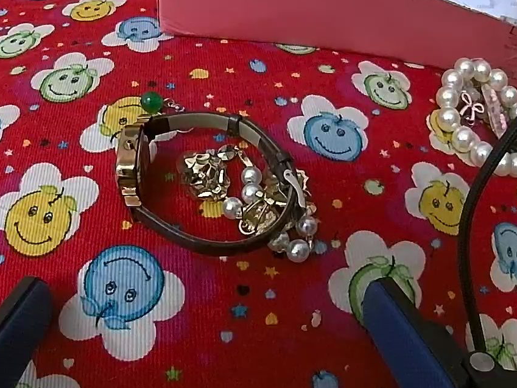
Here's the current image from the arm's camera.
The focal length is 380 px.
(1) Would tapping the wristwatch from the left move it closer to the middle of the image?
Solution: yes
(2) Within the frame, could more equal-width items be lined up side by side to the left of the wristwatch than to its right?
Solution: no
